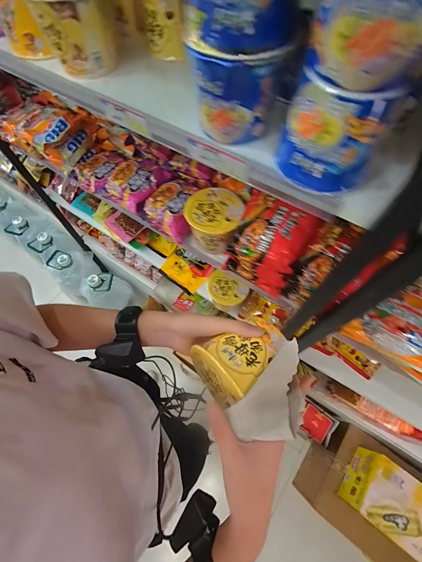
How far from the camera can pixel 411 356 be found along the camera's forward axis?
0.455m

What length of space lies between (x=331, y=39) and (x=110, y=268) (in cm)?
142.2

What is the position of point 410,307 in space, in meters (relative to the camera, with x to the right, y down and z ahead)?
(0.376, 0.050, 0.473)

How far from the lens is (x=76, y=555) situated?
22.4cm

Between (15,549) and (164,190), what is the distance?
24.81 inches

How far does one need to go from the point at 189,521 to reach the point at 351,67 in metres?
0.518

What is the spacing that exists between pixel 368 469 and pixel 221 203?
1.085 m

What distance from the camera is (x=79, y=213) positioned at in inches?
43.99

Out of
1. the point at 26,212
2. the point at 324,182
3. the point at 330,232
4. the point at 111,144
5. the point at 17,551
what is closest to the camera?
the point at 17,551

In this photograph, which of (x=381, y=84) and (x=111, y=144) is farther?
(x=111, y=144)

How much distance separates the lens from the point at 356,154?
273 millimetres

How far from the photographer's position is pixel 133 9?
46.7cm

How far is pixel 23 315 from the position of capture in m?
0.314

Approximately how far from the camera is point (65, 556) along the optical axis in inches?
8.31

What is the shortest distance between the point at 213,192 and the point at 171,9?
1.027ft

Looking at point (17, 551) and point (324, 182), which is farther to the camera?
point (324, 182)

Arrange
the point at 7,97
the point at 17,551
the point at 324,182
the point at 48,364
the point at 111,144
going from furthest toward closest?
the point at 7,97
the point at 111,144
the point at 48,364
the point at 324,182
the point at 17,551

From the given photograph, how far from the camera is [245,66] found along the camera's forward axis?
0.892ft

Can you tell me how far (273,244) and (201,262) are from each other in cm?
47.2

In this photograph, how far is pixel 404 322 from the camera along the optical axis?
464 mm

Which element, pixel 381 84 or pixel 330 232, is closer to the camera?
pixel 381 84

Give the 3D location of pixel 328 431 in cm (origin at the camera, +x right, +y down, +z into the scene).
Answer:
(52.7, 67.4, 112.3)

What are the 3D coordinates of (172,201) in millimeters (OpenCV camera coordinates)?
(-95, -197, 626)
